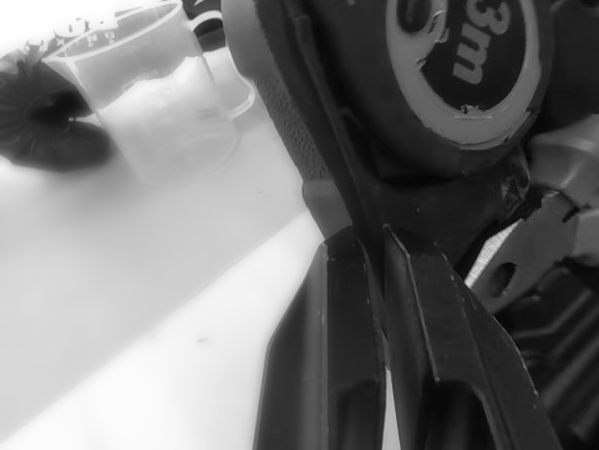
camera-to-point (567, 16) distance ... 112 mm
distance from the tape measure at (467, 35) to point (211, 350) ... 177 mm
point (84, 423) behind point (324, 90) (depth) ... 140 mm
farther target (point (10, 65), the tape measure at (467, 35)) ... Point (10, 65)
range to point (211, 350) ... 226 mm
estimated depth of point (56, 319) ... 296 mm
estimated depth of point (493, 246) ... 112 mm
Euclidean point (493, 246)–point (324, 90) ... 57 mm
